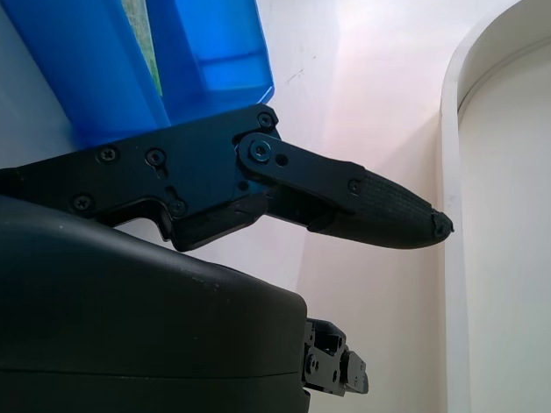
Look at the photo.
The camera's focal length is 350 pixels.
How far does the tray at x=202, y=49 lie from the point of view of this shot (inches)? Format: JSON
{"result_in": 11.2}
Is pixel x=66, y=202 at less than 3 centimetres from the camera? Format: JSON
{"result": false}
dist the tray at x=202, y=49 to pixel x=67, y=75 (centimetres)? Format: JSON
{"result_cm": 12.5}
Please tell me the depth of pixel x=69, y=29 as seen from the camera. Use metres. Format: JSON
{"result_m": 0.166}
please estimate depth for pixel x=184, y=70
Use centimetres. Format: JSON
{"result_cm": 28.6}
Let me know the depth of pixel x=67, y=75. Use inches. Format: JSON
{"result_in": 7.3}
